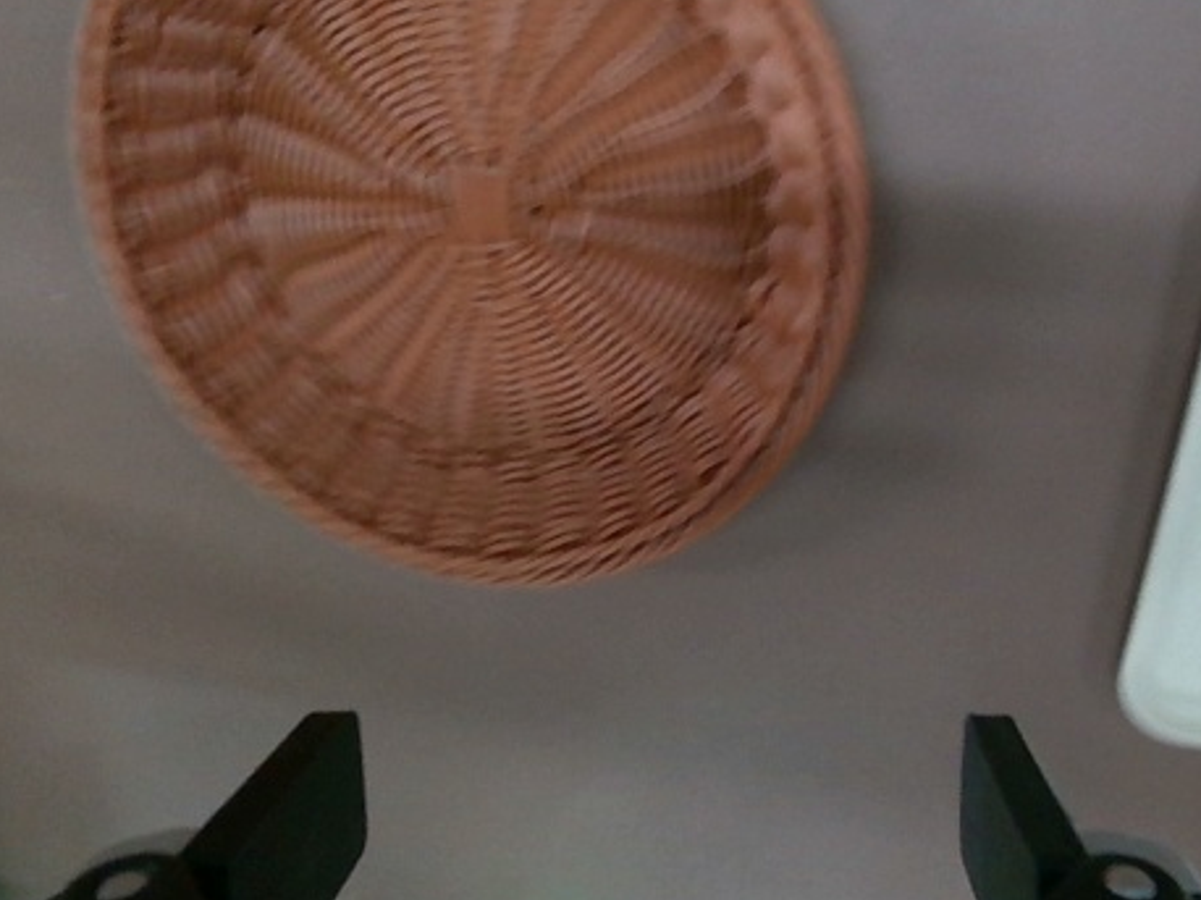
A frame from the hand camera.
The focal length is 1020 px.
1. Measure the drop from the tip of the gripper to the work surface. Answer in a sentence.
I'd estimate 26.5 cm.
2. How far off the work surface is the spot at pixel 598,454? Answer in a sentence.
It's 1.8 cm up.
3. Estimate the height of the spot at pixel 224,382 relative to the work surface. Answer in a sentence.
Its height is 4.1 cm.
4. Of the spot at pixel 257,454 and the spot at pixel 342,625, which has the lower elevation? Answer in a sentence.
It's the spot at pixel 342,625.
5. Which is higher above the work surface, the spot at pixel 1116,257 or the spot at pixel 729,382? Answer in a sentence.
The spot at pixel 729,382 is higher.
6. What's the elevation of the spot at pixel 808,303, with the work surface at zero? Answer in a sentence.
Its height is 5.2 cm.
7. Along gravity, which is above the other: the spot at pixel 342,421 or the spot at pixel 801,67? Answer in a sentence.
The spot at pixel 801,67 is higher.
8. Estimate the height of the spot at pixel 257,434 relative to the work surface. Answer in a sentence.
Its height is 4.5 cm.
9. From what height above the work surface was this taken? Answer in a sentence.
It's 39.6 cm up.
